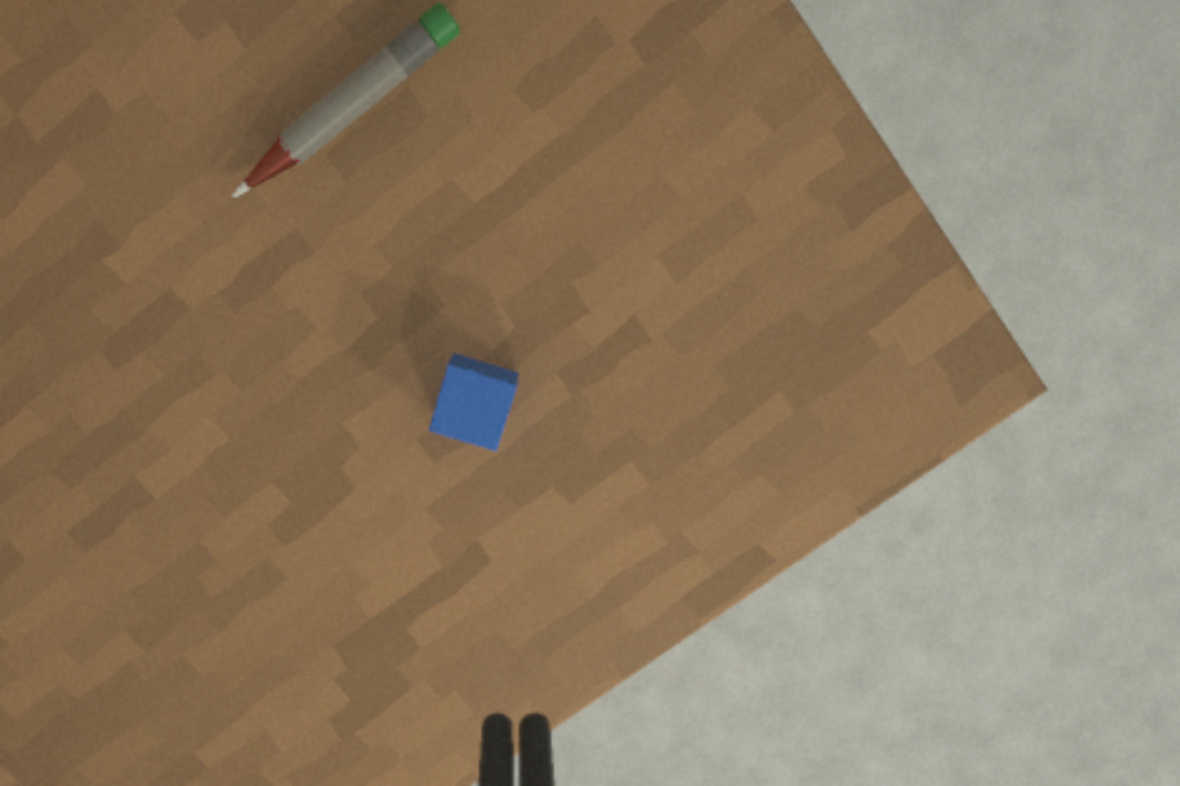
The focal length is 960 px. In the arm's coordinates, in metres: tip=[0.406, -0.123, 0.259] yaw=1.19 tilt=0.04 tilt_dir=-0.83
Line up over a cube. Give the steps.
Cube: pixel (475, 402)
Spot straight below the gripper: (526, 380)
Error right in the picture ~ -0.021 m
Error up in the picture ~ -0.004 m
Picture right, in the arm's axes = (cos(yaw), sin(yaw)) = (cos(1.19), sin(1.19)) = (0.372, 0.928)
Picture up, in the arm's axes = (-sin(yaw), cos(yaw)) = (-0.928, 0.372)
Move = error right * picture right + error up * picture up = -0.021 * (0.372, 0.928) + (-0.004) * (-0.928, 0.372) = (-0.004, -0.021) m
New position = tip + move = (0.406, -0.123) + (-0.004, -0.021) = (0.402, -0.144) m
Length of the move = sqrt((-0.004)**2 + (-0.021)**2) = 0.021 m
Lined up before the move (within 0.02 m)? 0.021 >= 0.02, so no
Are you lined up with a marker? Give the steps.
Marker: pixel (355, 93)
Spot straight below the gripper: (526, 380)
Error right in the picture ~ -0.069 m
Error up in the picture ~ 0.120 m
Picture right, in the arm's axes = (cos(yaw), sin(yaw)) = (cos(1.19), sin(1.19)) = (0.372, 0.928)
Picture up, in the arm's axes = (-sin(yaw), cos(yaw)) = (-0.928, 0.372)
Move = error right * picture right + error up * picture up = -0.069 * (0.372, 0.928) + 0.120 * (-0.928, 0.372) = (-0.137, -0.019) m
New position = tip + move = (0.406, -0.123) + (-0.137, -0.019) = (0.269, -0.142) m
Length of the move = sqrt((-0.137)**2 + (-0.019)**2) = 0.138 m
Lined up (within 0.02 m)? 0.138 >= 0.02, so no
